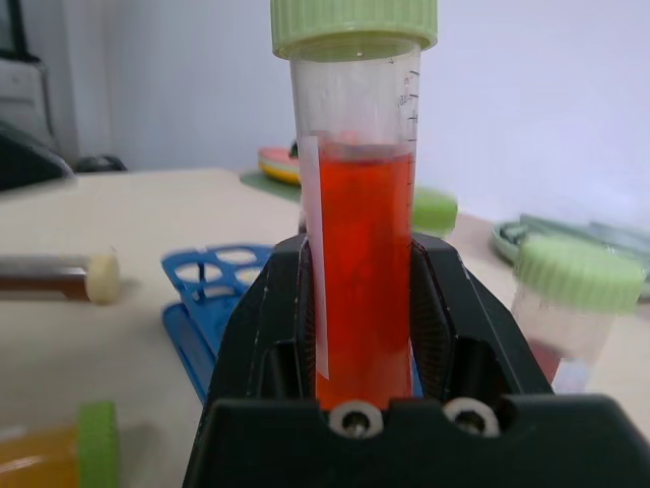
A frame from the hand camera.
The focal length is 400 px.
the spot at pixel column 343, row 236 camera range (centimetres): 8
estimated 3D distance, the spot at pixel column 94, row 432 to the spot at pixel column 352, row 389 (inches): 4
